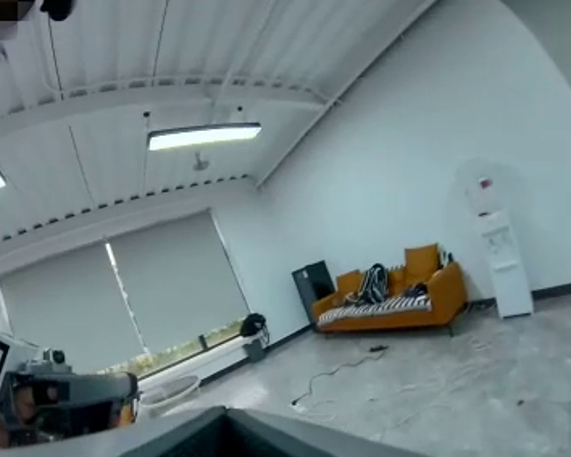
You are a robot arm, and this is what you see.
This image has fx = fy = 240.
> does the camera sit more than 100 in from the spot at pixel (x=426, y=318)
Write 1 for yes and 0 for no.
0
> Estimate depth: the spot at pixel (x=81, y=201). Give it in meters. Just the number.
2.470
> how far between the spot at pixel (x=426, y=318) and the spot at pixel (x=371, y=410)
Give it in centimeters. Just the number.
104.0
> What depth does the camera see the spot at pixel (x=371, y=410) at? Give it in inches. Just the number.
51.1
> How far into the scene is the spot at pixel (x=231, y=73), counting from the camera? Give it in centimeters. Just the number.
208.8
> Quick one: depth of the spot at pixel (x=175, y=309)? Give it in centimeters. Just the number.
311.4
